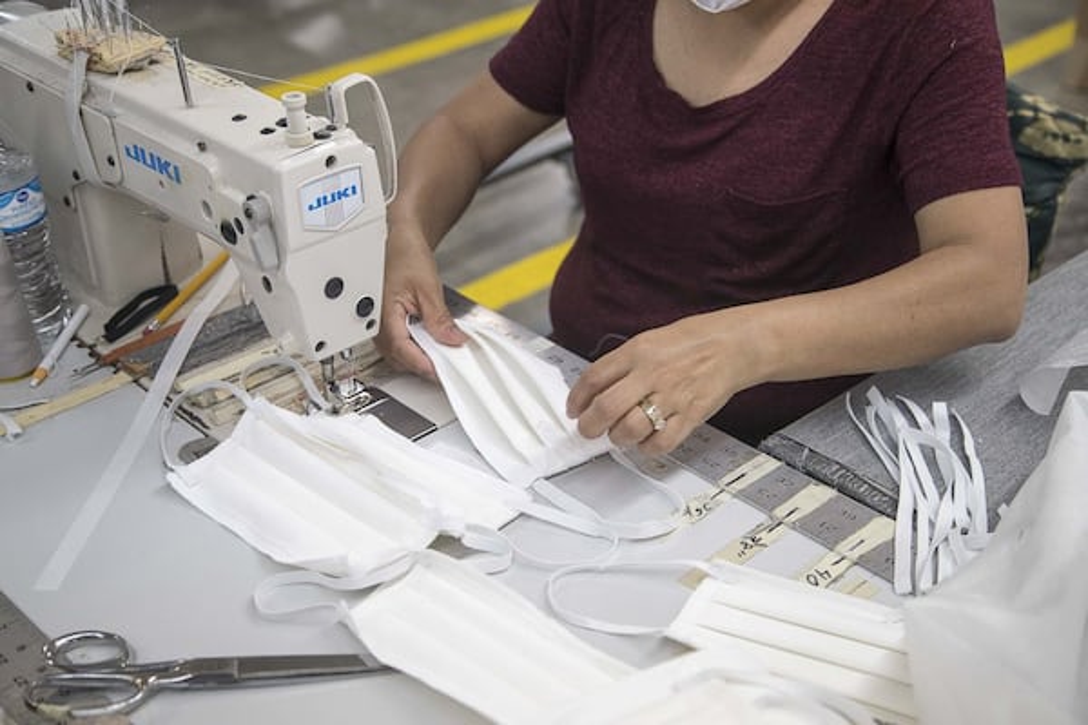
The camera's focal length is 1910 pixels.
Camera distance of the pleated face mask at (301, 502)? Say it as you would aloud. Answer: one hundred thirty-one centimetres
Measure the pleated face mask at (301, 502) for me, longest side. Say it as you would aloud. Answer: eighteen centimetres
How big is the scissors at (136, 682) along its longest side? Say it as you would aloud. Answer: twenty-two centimetres
